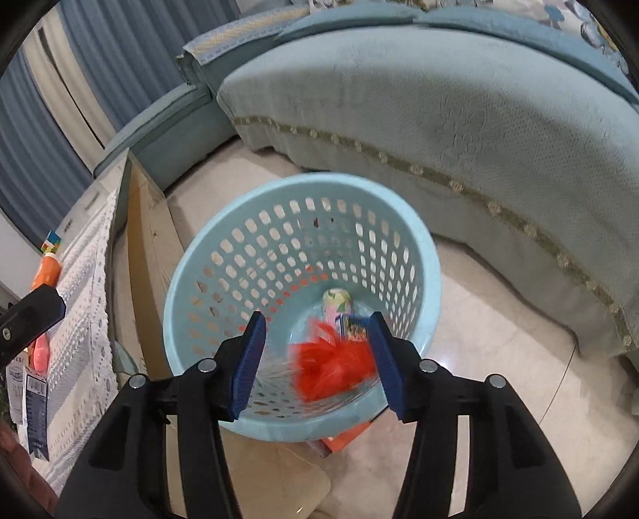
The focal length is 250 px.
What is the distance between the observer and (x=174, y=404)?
60 millimetres

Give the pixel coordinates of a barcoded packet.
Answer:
[34,407]

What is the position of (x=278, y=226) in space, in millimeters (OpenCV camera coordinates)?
(-54, -44, 324)

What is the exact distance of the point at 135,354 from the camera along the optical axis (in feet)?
0.552

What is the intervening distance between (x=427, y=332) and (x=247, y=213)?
0.243 m

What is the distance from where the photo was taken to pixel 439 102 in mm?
284

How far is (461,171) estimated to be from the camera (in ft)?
1.160

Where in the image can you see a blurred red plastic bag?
[332, 369]

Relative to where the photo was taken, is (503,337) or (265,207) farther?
(503,337)

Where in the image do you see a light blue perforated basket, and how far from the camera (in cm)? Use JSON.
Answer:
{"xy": [180, 288], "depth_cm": 24.2}

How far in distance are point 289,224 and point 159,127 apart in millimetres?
1077

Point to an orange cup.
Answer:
(48, 270)

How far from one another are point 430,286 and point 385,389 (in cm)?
10.6

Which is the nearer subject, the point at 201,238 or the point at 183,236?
the point at 201,238

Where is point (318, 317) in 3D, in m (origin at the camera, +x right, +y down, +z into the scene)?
(-0.002, 0.102, 0.422)

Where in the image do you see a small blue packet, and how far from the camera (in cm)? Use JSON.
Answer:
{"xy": [354, 329], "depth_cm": 35.8}

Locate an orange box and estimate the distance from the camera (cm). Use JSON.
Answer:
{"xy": [344, 437], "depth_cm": 32.8}

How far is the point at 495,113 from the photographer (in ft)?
0.741

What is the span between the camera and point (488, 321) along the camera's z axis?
1.351ft

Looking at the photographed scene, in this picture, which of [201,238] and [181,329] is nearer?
[181,329]

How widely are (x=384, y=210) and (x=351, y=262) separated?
13.9 cm

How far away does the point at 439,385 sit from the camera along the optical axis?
64mm

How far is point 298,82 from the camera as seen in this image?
48.0 centimetres
